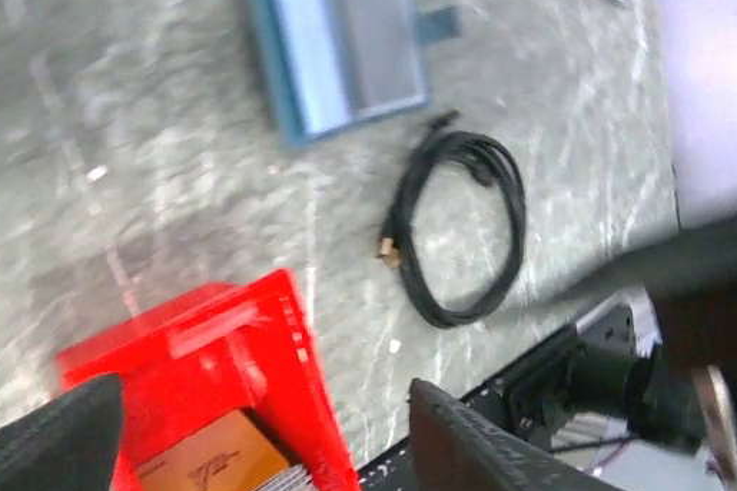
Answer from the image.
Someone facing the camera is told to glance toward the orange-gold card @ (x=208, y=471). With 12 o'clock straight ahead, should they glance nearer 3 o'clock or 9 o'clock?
3 o'clock
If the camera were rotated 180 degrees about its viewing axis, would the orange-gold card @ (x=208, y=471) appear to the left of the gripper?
no
